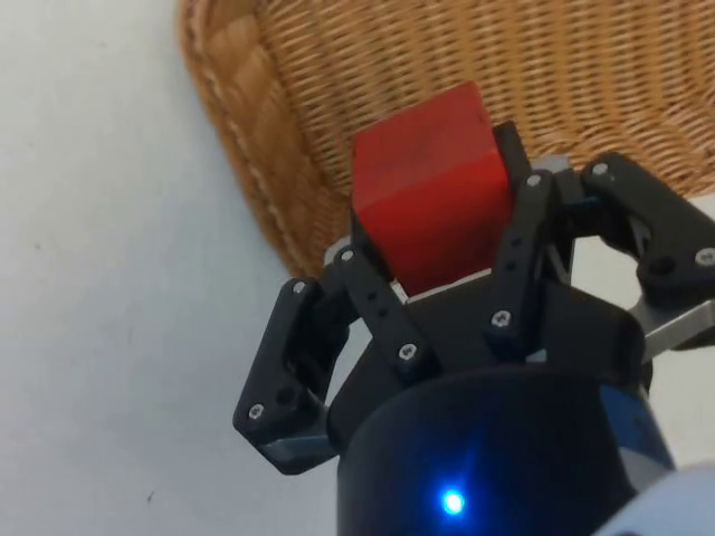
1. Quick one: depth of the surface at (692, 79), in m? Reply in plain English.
It's about 0.388 meters away.
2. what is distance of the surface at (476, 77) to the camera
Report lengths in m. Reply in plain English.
I'd estimate 0.374 meters.
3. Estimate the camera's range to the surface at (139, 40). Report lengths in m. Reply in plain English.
I'd estimate 0.357 meters.
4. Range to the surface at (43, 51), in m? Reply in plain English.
Roughly 0.356 meters from the viewpoint.
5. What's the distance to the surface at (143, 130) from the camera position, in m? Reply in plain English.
Around 0.385 meters.
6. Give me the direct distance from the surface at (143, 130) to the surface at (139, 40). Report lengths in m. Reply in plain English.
It comes to 0.049 meters.
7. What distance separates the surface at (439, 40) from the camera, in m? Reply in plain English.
Looks like 0.360 meters.
